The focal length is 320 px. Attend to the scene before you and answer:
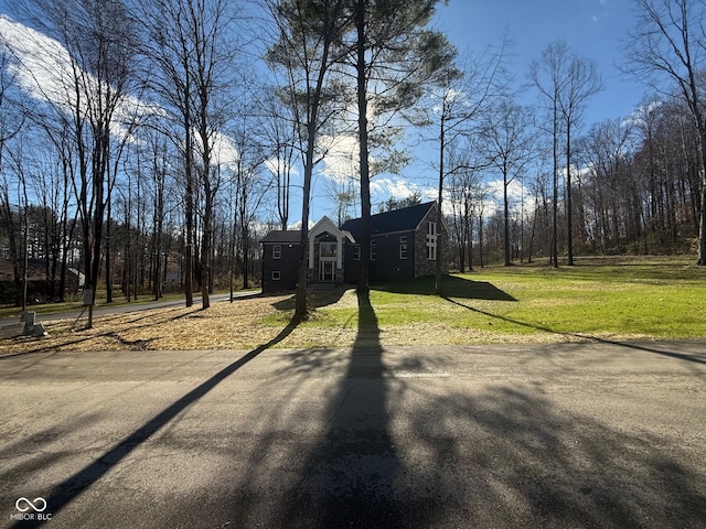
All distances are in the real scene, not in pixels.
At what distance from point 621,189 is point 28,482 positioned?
5255cm

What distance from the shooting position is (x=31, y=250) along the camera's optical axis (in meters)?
34.4

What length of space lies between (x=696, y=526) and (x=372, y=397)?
9.21 ft

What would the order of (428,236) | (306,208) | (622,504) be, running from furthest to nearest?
(428,236) → (306,208) → (622,504)

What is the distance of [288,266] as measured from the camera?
29172mm

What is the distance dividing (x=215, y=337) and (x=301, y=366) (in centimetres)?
382

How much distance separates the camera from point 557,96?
92.0 feet

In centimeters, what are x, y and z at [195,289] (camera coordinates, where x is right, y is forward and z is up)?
(-1964, 4006, -310)

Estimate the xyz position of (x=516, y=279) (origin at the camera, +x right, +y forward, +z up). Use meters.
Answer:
(11.00, 21.53, -1.00)

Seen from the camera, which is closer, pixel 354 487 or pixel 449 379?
pixel 354 487

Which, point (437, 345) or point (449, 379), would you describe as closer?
point (449, 379)

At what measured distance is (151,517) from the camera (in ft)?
7.04

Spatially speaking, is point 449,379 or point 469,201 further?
point 469,201

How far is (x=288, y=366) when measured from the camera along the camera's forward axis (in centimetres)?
555

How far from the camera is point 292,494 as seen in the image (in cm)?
232

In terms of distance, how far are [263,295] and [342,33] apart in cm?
1784

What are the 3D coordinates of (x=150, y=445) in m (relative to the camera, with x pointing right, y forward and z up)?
(-1.95, 3.09, -1.75)

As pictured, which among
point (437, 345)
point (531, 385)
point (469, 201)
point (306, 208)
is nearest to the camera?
point (531, 385)

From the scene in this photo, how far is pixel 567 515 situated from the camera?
2045mm

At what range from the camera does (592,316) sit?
907cm

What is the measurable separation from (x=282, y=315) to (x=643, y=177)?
1879 inches

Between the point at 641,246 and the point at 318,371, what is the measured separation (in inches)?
1758

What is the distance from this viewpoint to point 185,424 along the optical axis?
3.49 meters
